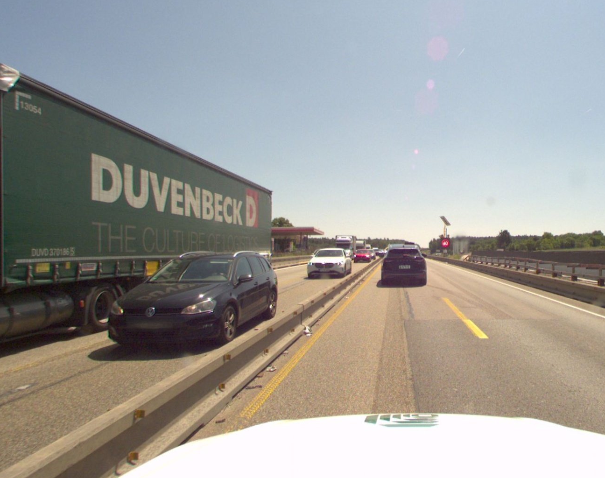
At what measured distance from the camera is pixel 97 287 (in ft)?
31.4

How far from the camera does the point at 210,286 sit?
8.05m

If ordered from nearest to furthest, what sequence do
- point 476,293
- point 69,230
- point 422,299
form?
point 69,230 → point 422,299 → point 476,293

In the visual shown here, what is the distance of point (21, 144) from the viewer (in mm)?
7666

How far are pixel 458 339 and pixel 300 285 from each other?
11.9 m

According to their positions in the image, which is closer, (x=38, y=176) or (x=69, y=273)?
(x=38, y=176)

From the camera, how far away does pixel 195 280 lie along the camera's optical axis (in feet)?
28.6

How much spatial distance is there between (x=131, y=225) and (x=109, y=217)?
2.40ft

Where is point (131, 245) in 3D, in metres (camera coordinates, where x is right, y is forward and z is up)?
(-3.32, 10.19, -0.15)

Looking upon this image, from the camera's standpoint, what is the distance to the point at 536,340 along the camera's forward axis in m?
6.59

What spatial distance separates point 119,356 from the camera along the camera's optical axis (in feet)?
23.6

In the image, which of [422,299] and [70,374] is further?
[422,299]

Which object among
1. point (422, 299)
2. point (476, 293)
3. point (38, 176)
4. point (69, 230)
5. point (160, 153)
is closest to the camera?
point (38, 176)

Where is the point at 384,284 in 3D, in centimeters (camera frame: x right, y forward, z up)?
(328, 1722, -175)

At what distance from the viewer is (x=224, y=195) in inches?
597

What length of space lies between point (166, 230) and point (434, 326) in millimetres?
6795

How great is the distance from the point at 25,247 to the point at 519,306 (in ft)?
32.3

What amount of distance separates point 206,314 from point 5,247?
2794mm

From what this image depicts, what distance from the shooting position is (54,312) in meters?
8.34

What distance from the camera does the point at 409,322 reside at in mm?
8801

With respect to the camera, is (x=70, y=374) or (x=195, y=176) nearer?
(x=70, y=374)

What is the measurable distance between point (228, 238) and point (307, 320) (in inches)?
292

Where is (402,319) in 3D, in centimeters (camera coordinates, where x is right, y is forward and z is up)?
(213, 920, -166)
